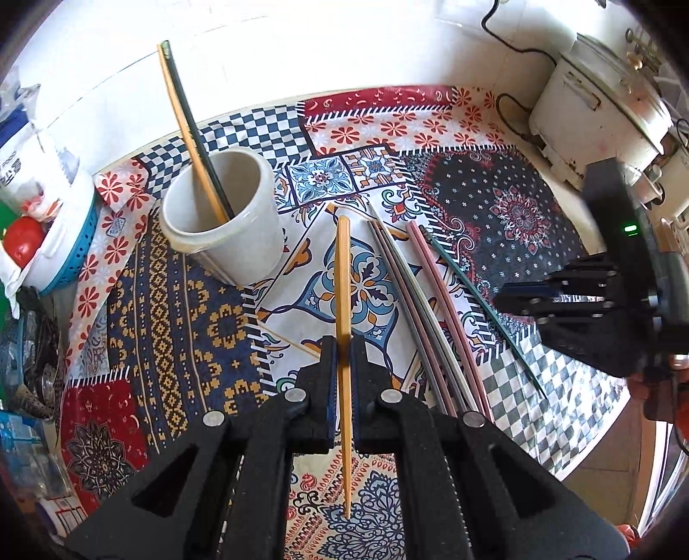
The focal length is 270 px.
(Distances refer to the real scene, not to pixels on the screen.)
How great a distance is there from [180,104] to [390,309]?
9.89 inches

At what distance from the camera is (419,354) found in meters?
0.22

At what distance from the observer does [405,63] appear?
0.915ft

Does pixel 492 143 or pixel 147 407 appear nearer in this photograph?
pixel 147 407

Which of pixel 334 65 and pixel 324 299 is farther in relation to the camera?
pixel 334 65

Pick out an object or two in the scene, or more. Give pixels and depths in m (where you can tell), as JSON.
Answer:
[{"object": "patchwork cloth", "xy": [508, 207], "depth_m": 0.291}, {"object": "orange chopstick", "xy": [343, 276], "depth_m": 0.128}, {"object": "blue-rimmed basket", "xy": [65, 241]}, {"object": "white rice cooker", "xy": [599, 108]}, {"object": "dark green chopstick", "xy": [190, 125], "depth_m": 0.155}, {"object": "white cup", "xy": [224, 220]}]

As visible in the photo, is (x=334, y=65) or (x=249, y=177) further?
(x=334, y=65)

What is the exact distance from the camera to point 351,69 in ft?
0.91

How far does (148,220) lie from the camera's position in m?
0.26

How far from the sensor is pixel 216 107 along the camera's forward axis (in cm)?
26.6

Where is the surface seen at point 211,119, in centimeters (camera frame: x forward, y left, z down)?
(27.1, 17.6, -20.7)

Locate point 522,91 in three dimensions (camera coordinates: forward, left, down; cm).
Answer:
(33.6, -35.2, -36.9)

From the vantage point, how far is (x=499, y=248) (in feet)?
0.87

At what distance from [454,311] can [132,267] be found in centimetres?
35.1

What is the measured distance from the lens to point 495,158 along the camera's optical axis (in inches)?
12.90

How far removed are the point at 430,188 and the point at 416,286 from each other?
131 mm

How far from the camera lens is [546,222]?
286 mm

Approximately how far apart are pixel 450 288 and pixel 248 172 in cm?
20.8
